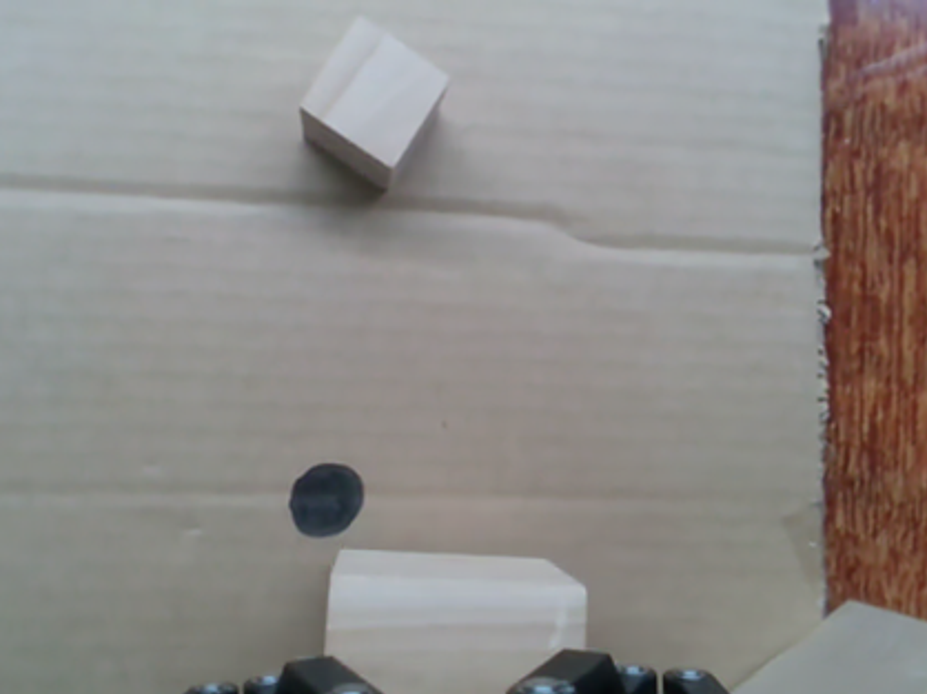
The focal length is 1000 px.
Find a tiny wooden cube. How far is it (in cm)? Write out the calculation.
Location: (375, 92)
Edge pixels: (337, 157), (407, 49)
Apparent size = sqrt((407 - 337)^2 + (157 - 49)^2) = 129 px
Physical size: about 3.5 cm
Depth = focal length * physical size / apparent size = 1000 * 3.5 / 129 = 27.1 cm
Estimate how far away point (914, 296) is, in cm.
32.9
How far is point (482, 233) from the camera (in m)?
0.305
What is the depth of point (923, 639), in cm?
27.7
